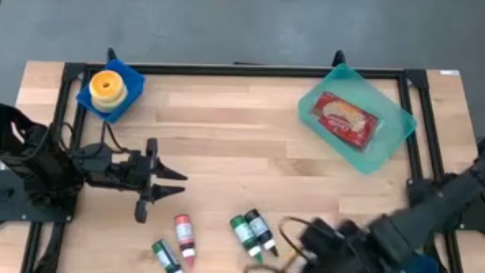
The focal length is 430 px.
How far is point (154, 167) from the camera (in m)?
0.947
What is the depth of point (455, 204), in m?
0.624
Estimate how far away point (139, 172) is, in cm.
87.1
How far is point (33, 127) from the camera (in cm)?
75.4
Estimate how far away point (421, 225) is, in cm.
62.5
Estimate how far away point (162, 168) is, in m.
0.945
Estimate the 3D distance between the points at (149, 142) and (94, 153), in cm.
13.7
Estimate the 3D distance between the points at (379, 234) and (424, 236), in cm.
6.1
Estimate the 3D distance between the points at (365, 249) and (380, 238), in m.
0.034
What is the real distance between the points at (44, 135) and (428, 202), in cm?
63.7
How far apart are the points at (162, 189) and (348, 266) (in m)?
0.441
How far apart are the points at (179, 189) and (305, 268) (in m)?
0.321
